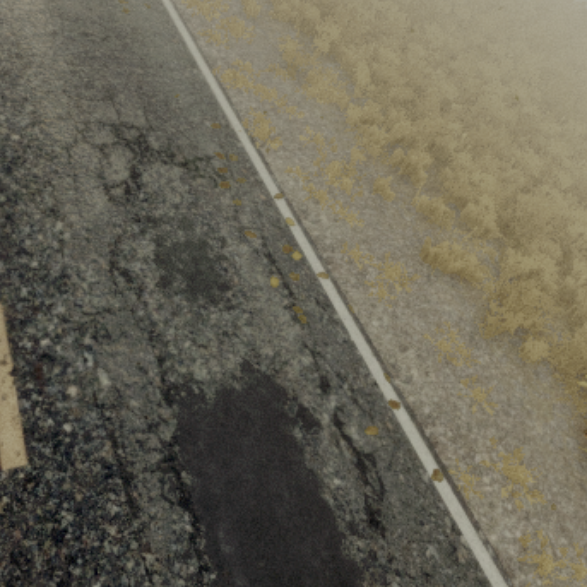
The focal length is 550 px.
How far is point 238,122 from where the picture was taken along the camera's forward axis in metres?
8.15

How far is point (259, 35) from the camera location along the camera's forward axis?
10579mm

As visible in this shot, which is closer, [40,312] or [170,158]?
[40,312]

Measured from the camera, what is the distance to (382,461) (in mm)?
5447

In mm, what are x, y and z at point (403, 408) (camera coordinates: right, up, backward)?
(1144, -1185, -5983)

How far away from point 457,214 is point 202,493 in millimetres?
6435

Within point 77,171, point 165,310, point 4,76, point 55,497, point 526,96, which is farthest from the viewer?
point 526,96

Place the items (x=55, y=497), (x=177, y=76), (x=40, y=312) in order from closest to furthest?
(x=55, y=497) < (x=40, y=312) < (x=177, y=76)

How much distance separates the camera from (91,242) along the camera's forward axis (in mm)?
5612

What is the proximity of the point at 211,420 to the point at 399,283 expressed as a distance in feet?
11.5

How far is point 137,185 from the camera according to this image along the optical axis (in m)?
6.39

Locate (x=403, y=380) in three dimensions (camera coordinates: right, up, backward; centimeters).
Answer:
(122, -96, -636)

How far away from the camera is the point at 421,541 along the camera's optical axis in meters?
5.10

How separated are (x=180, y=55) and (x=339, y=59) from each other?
151 inches

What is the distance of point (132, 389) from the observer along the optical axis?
15.8 feet

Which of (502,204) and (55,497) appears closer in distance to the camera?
(55,497)

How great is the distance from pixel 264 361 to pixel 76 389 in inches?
71.3

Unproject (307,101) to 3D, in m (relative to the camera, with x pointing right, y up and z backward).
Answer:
(0.23, 3.47, -9.60)

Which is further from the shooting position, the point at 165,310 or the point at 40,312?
the point at 165,310

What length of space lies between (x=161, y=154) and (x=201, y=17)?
4.79 metres

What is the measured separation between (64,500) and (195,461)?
1.05 m

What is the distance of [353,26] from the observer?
38.3 feet

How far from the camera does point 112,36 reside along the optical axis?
8193 millimetres
